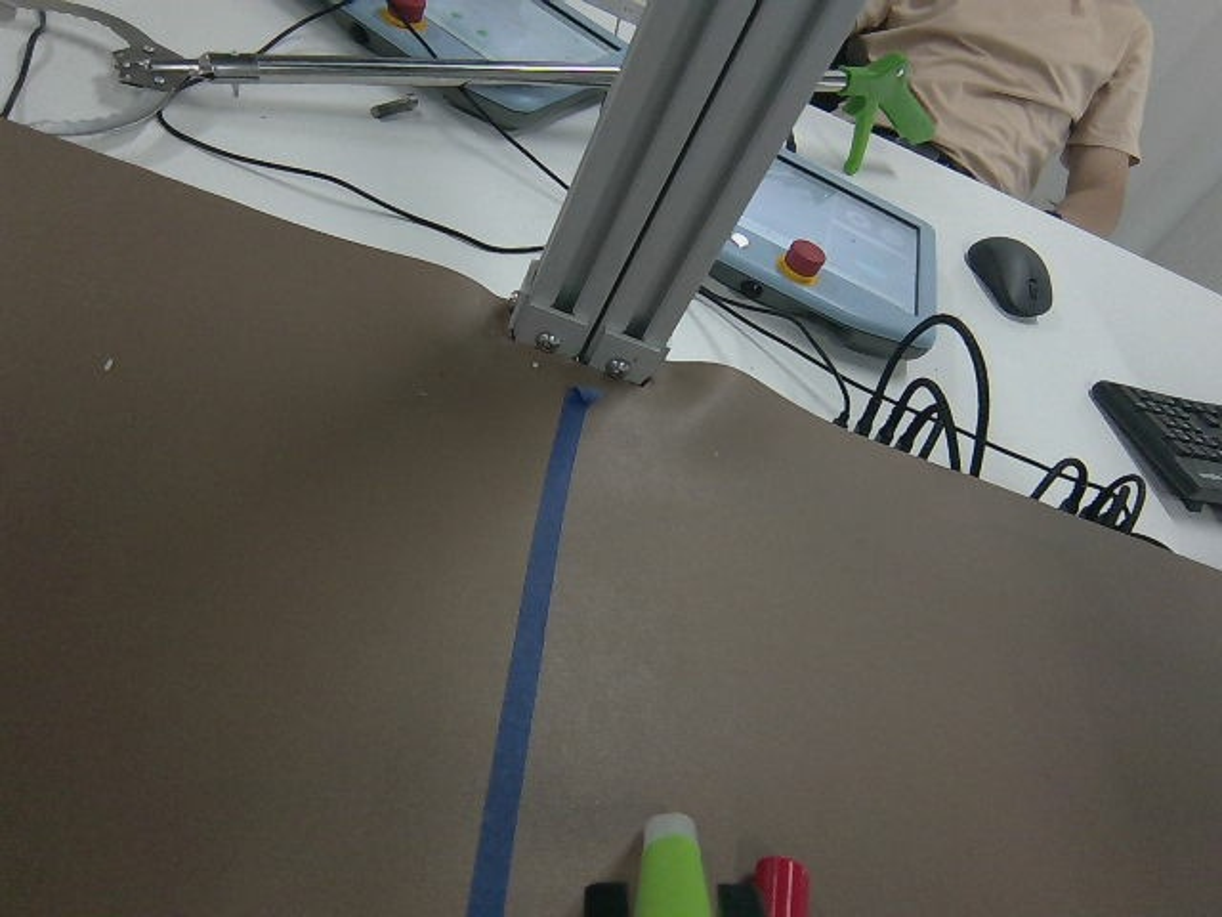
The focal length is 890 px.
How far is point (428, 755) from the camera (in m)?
0.257
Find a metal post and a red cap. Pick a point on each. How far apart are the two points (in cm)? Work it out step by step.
Metal post: pixel (629, 232), depth ≈ 34.3 cm
Red cap: pixel (779, 889), depth ≈ 26.2 cm
Offset across the image ≈ 21.9 cm
Depth offset = 34.3 - 26.2 = 8.1 cm
Total distance = sqrt(offset across the image^2 + depth offset^2) = sqrt(21.9^2 + 8.1^2) = 23.3 cm
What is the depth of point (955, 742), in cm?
33.9
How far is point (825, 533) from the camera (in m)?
0.389
